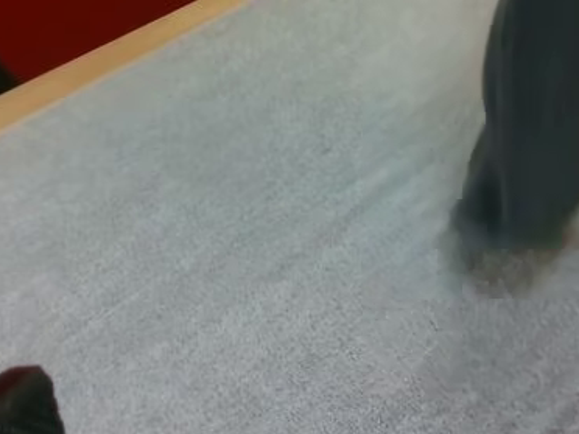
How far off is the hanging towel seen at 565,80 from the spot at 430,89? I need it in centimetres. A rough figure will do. 27 cm
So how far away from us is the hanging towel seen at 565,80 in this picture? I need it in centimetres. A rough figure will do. 41 cm
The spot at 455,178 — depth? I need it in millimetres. 617 mm
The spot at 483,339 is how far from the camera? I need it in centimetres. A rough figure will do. 53 cm
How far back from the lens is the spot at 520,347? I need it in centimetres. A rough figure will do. 52 cm
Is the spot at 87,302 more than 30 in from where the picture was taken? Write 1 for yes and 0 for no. 0
